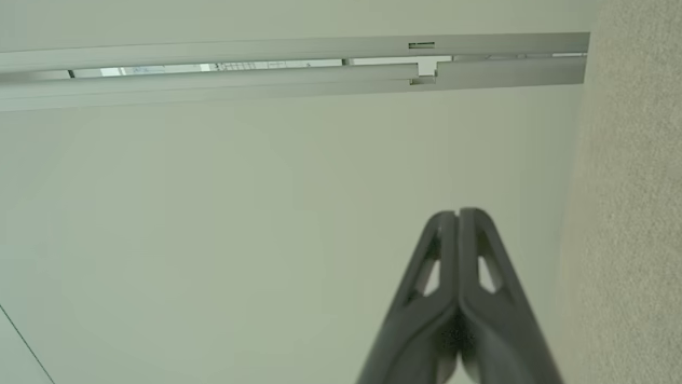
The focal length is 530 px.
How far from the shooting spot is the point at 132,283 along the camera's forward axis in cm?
86.1

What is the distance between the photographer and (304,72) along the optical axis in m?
0.670

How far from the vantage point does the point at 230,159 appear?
74.1 centimetres

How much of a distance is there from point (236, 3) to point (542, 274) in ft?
1.947

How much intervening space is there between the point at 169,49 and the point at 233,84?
0.268 feet

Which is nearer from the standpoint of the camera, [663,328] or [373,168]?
[663,328]

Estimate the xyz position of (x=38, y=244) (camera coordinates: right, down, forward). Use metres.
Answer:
(-0.422, 0.074, 0.832)

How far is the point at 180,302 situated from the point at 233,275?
10.1 centimetres

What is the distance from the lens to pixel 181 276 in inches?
33.46

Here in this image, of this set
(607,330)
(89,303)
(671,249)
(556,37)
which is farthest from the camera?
(89,303)

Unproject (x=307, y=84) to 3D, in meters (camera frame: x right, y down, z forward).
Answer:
(-0.041, -0.133, 0.675)

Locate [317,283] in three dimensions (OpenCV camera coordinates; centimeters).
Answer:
(-3.4, 14.2, 84.8)

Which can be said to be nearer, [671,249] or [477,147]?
[671,249]

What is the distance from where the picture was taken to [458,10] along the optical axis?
0.630 metres

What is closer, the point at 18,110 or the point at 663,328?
the point at 663,328

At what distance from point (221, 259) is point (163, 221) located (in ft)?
0.320

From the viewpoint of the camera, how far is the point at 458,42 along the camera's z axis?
2.122 ft

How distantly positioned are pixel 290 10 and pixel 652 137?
477 millimetres

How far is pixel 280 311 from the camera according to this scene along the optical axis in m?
0.882

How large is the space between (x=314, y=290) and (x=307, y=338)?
10.6 cm

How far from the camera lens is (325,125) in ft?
2.330

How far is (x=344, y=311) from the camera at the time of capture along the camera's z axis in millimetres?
876

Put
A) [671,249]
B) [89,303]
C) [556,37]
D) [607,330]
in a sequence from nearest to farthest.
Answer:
1. [671,249]
2. [607,330]
3. [556,37]
4. [89,303]
